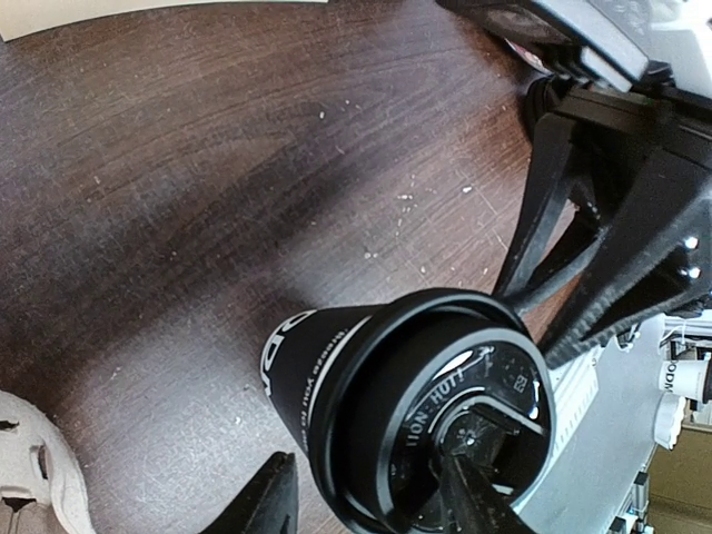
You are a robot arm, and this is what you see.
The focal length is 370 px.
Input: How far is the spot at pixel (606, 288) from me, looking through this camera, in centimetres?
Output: 9.6 centimeters.
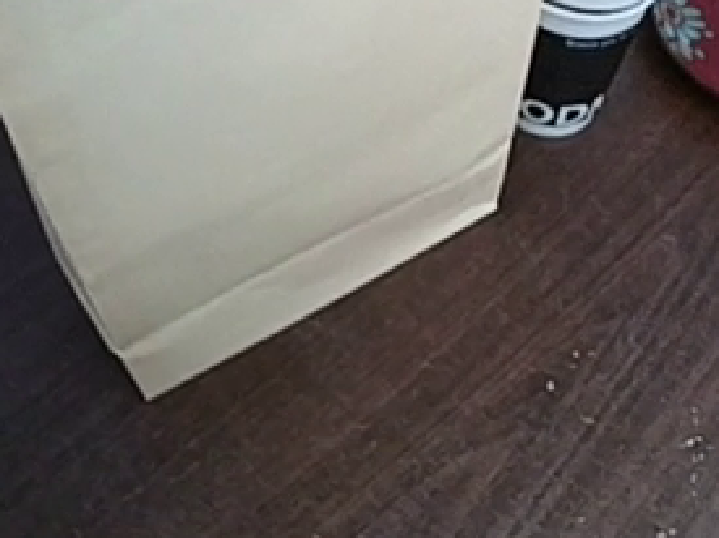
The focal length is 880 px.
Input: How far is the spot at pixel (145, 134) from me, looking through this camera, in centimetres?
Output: 26.6 centimeters.
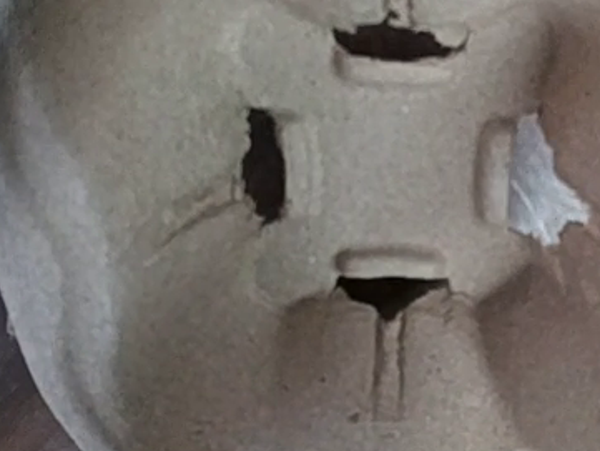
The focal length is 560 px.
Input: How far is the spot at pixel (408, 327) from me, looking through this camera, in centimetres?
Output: 9.4 centimeters.
